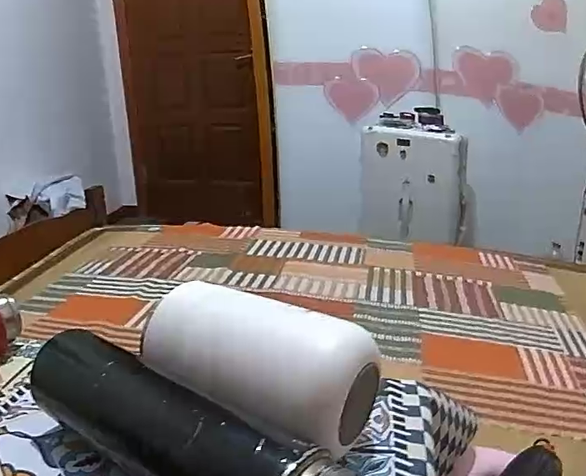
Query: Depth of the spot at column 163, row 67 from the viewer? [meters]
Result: 2.81 meters
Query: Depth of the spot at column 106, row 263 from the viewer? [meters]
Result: 1.20 meters
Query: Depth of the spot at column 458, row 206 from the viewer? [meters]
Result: 1.81 meters
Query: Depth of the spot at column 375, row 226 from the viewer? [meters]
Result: 1.91 meters
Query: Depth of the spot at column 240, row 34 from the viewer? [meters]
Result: 2.69 meters
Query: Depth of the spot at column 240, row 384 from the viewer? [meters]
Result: 0.27 meters
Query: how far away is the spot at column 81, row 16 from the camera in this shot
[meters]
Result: 2.55 meters
